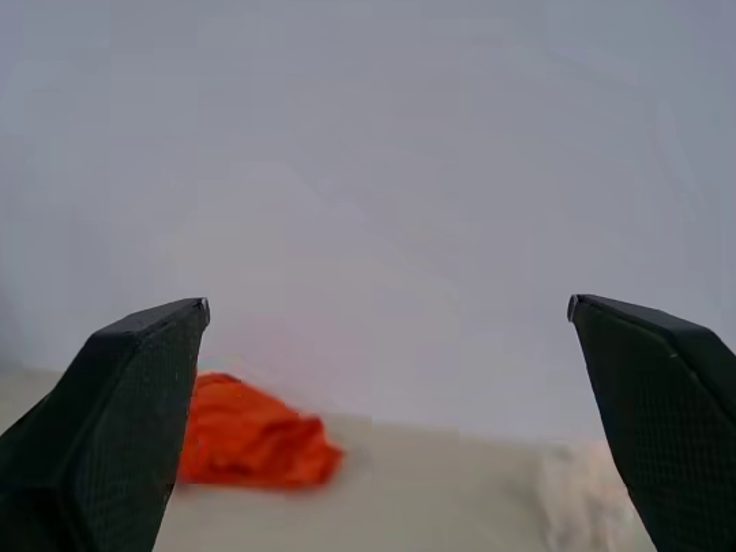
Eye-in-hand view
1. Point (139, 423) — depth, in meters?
Roughly 0.072 meters from the viewpoint.
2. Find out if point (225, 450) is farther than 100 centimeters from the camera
no
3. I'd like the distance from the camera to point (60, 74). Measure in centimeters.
Approximately 78.1 centimeters.
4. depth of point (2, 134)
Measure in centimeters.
Point (2, 134) sits about 83.3 centimeters away.
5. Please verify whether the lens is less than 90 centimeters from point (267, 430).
yes
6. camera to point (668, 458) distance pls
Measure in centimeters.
Approximately 7.3 centimeters.
